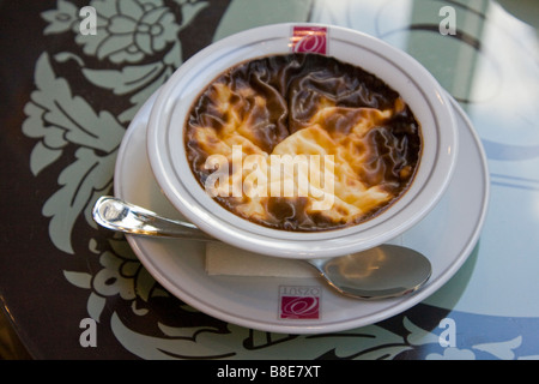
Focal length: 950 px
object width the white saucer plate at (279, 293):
5.9 inches
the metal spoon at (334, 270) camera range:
16.6 inches
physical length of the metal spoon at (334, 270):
6.0 inches
